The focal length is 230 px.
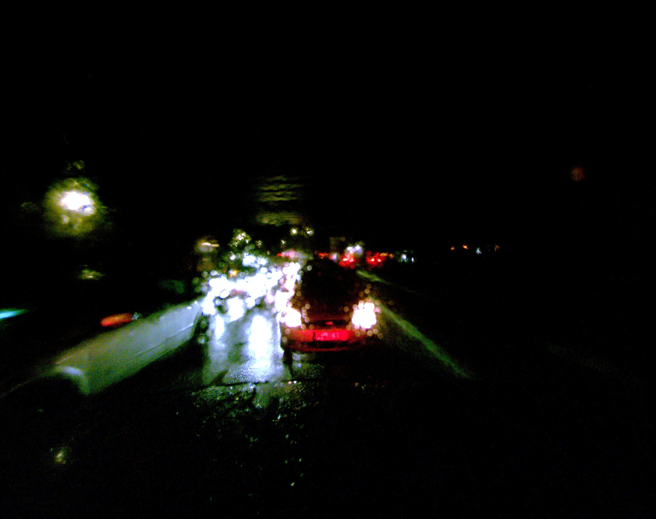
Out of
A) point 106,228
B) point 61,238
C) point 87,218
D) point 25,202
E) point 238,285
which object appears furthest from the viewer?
point 106,228

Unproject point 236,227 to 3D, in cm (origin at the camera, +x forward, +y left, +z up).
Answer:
(2363, 951, 351)

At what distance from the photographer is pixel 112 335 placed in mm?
2404

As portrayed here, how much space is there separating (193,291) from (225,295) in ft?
12.5

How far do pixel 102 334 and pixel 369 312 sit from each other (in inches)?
139

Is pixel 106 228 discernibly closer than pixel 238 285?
No

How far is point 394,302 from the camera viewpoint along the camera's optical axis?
7.91 m

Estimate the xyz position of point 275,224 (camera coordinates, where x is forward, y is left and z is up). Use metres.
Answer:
(22.11, 5.13, 3.61)

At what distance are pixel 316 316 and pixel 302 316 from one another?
0.23 m

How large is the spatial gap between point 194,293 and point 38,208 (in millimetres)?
10995

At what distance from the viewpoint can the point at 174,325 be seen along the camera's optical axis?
11.6 feet

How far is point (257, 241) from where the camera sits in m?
75.4

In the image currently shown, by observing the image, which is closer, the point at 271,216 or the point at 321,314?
the point at 321,314

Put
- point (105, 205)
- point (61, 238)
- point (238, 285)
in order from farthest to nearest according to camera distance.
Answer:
point (105, 205)
point (61, 238)
point (238, 285)

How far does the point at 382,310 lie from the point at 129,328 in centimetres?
567

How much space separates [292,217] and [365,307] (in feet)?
51.5

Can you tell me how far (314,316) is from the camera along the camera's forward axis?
144 inches

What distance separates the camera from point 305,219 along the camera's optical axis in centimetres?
1940

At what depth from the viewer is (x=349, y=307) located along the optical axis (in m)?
4.00

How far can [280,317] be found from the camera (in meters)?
3.80

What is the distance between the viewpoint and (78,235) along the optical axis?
436 inches

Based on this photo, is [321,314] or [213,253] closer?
[321,314]

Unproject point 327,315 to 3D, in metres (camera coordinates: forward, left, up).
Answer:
(3.70, 0.03, -0.85)
